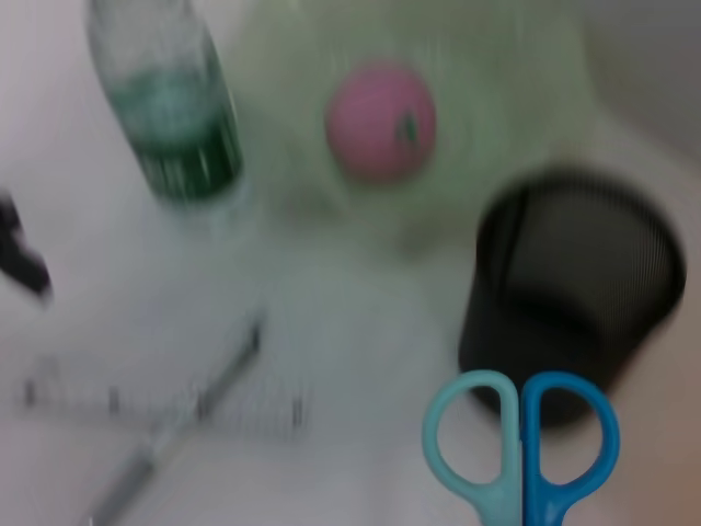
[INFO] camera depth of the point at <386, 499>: 32.7 cm
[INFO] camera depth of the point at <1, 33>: 50.3 cm
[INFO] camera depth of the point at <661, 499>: 32.3 cm
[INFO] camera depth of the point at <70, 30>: 50.2 cm
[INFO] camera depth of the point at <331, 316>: 37.9 cm
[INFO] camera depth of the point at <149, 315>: 38.3 cm
